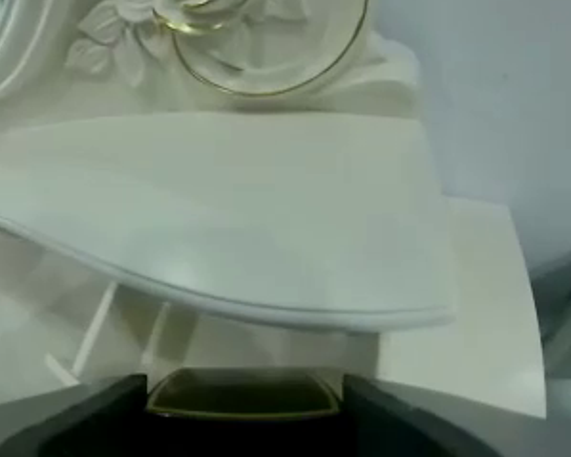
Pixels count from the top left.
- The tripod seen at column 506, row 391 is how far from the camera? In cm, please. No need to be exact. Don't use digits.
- not in frame
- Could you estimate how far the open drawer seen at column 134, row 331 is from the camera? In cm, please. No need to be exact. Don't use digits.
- sixteen centimetres
